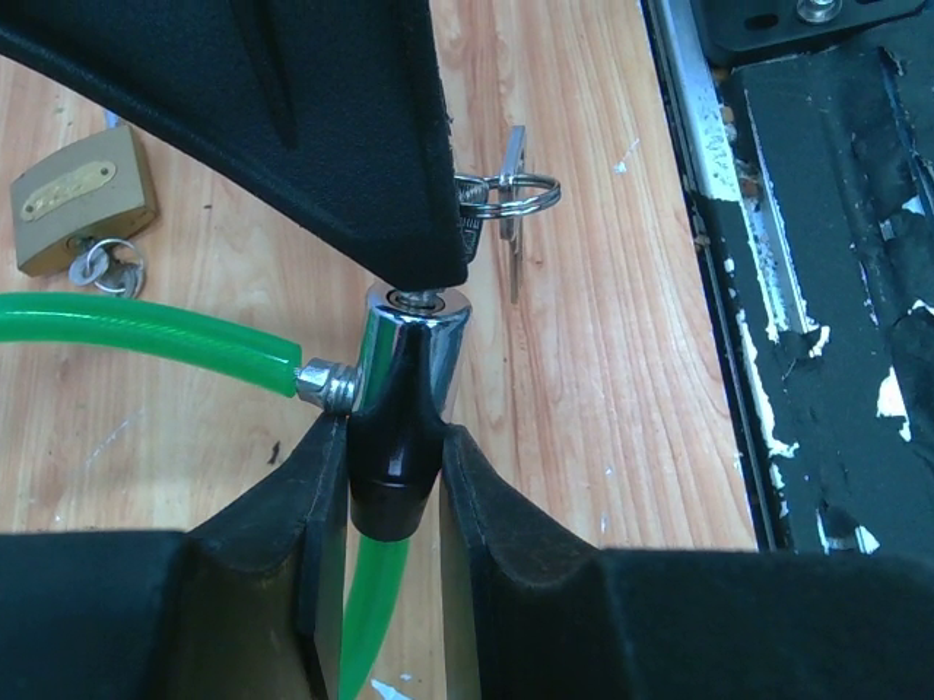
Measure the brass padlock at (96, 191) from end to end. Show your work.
Actual span: about 6.8 cm
Opposite edges: (14, 232), (147, 167)
Apparent span = sqrt((147 - 14)^2 + (232 - 167)^2) = 148 px
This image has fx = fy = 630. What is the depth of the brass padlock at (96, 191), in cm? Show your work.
Distance = focal length * actual span / apparent span = 630 * 6.8 / 148 = 28.9 cm
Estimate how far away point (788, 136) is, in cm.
21.8
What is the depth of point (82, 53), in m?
0.085
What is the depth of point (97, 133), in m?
0.288
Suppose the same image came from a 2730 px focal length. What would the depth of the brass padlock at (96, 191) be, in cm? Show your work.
Distance = focal length * actual span / apparent span = 2730 * 6.8 / 148 = 125.4 cm
